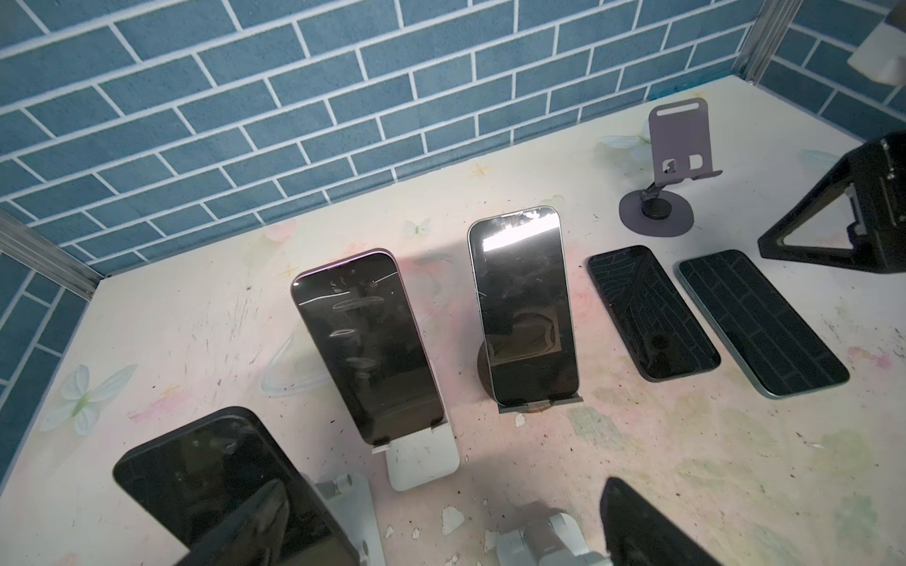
What's the camera depth reading for the phone at <350, 299> in cm? No need to be exact. Answer in JSON. Answer: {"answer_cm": 21}
Before the grasp: does the phone at <350, 299> fit within a 5 cm grip aperture? Answer in JSON. Answer: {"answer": false}
Guess how far the white stand at <344, 494> is from the lens. [cm] No need to be exact. Answer in JSON. Answer: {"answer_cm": 28}
